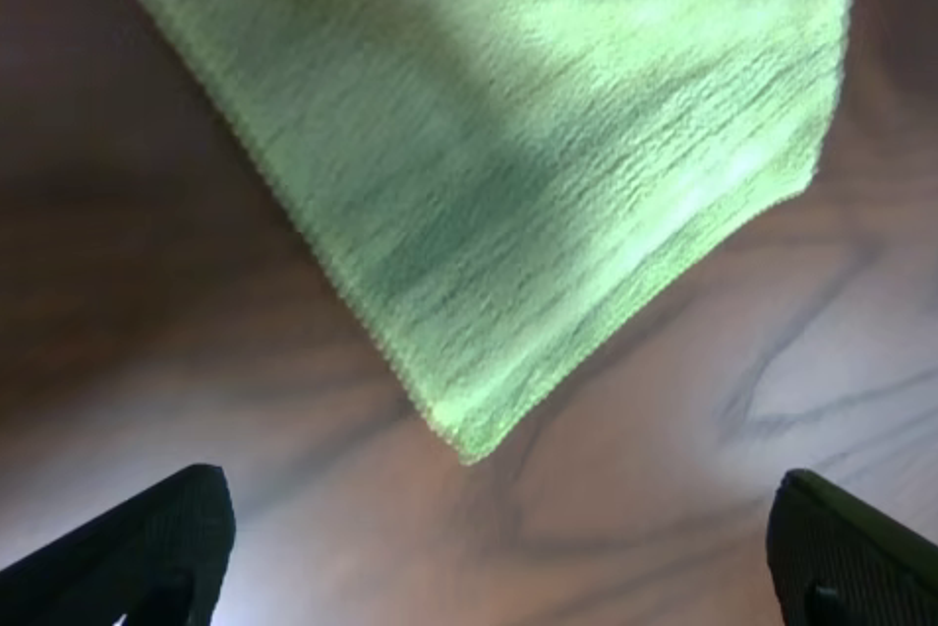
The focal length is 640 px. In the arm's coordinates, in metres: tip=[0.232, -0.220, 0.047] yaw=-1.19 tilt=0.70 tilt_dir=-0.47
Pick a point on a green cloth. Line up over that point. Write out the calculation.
Green cloth: pixel (526, 93)
Where the gripper would land: (350, 416)
Offset right in the image ≈ 0.044 m
Offset up in the image ≈ 0.077 m
Image right, in the arm's axes = (cos(yaw), sin(yaw)) = (cos(-1.19), sin(-1.19)) = (0.372, -0.928)
Image up, in the arm's axes = (-sin(yaw), cos(yaw)) = (0.928, 0.372)
Move = offset right × image right + offset up × image up = 0.044 × (0.372, -0.928) + 0.077 × (0.928, 0.372) = (0.088, -0.012) m
New position = tip + move = (0.232, -0.220) + (0.088, -0.012) = (0.320, -0.232) m
Distance to move = √(0.088² + (-0.012)²) = 0.089 m
Lined up before moving (within 0.02 m)? 0.089 ≥ 0.02, so no
